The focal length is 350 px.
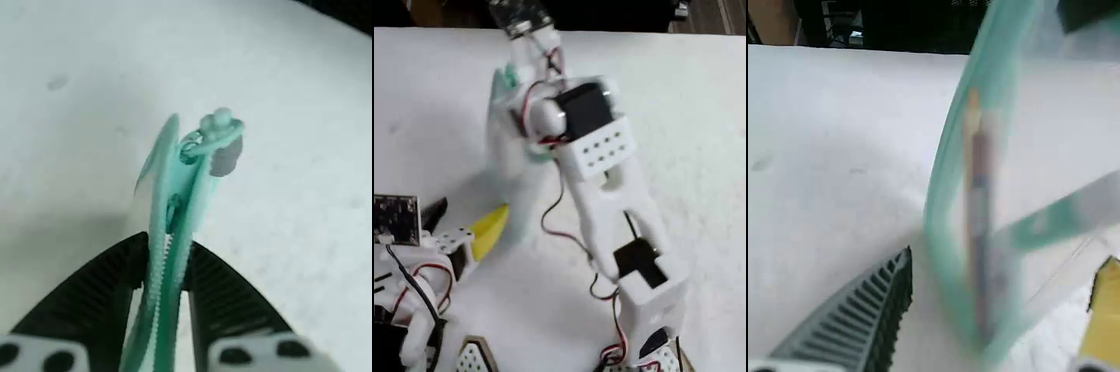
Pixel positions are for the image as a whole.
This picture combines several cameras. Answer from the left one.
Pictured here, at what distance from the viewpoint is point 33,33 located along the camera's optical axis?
1.284 feet

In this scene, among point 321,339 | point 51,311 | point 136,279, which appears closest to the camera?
point 51,311

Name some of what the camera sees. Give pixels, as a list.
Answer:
- pouch [167, 178]

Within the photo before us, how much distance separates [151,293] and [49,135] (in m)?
0.284

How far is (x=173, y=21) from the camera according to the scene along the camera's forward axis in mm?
399

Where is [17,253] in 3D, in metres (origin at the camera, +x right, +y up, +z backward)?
(-0.161, -0.065, -0.329)

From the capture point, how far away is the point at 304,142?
0.366m

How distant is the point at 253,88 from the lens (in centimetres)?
38.1

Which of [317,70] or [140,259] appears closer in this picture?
[140,259]

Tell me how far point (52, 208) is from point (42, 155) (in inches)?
2.26

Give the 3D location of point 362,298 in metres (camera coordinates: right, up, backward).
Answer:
(0.162, -0.103, -0.327)

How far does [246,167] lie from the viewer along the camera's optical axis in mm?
358

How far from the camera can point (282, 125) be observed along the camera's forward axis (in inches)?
14.60

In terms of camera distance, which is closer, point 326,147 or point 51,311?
point 51,311

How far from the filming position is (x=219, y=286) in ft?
0.353

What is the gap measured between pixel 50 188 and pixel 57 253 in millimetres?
66

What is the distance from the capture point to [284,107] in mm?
376

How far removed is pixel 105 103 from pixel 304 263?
0.258 metres
